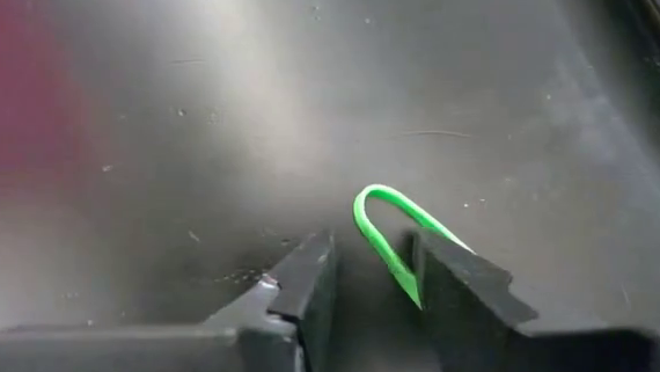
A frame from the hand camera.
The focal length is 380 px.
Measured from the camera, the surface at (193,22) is 0.11 m away.
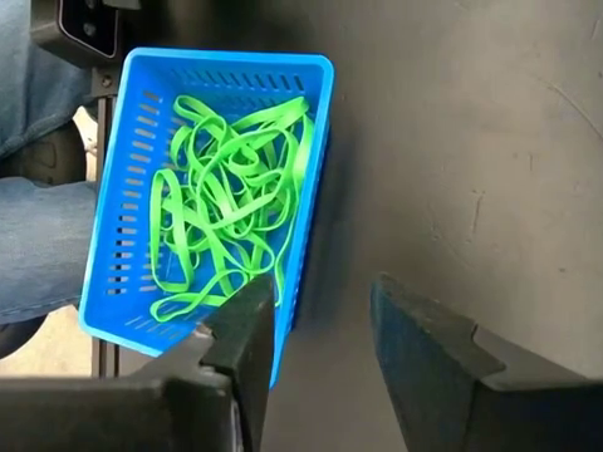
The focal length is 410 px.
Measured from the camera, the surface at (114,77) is 0.27 m away.
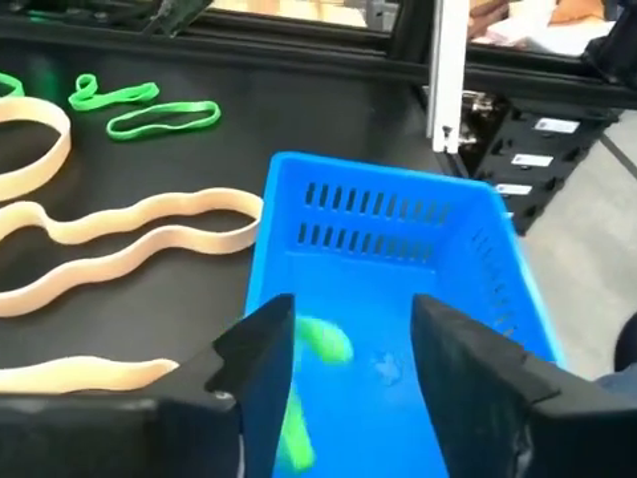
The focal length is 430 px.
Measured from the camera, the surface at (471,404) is 0.07 m away.
